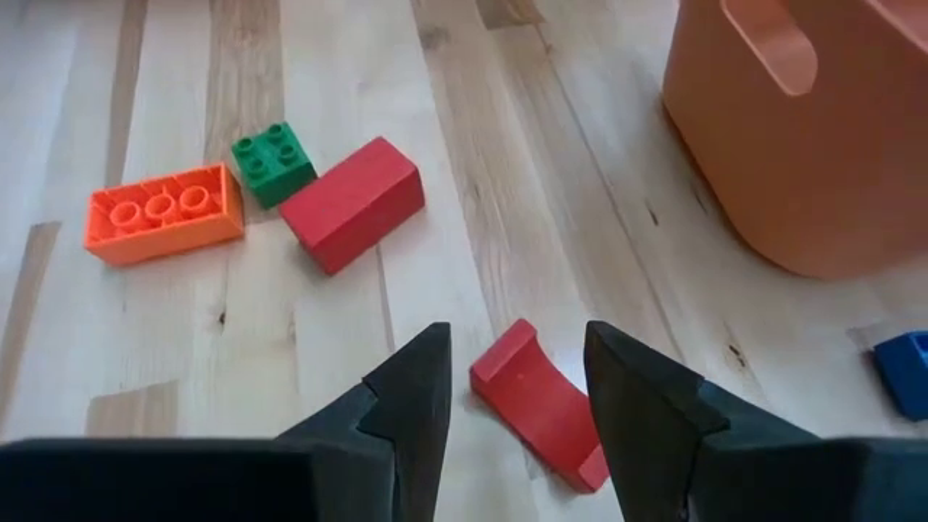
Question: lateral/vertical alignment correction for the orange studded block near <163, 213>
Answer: left 15.3 cm, then up 0.2 cm

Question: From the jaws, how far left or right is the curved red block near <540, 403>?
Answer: right 1.8 cm

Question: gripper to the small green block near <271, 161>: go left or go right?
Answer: left

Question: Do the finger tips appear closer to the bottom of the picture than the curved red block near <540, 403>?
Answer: nope

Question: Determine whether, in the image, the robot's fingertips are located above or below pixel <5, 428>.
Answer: above

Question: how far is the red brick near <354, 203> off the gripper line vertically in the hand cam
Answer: up 0.8 cm

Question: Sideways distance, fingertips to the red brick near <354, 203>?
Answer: left 6.2 cm

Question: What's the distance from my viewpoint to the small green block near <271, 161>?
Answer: 23.4 cm

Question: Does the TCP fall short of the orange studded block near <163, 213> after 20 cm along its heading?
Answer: nope

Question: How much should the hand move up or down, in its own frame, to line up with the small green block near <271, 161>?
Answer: up 2.2 cm

